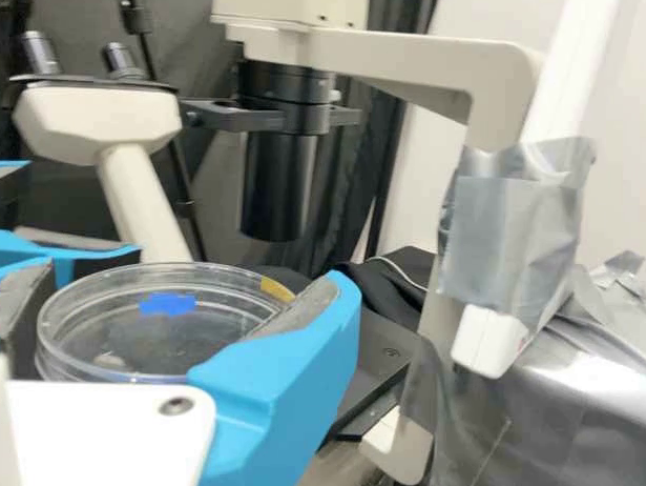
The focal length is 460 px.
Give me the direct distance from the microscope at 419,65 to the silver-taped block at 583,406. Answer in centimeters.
15.3 centimeters

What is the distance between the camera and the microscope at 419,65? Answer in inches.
7.8 inches

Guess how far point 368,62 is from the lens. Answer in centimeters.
21.4 centimeters

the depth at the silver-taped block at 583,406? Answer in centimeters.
17.9 centimeters

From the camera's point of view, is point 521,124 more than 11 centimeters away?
yes

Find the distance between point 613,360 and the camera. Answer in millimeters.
194 millimeters

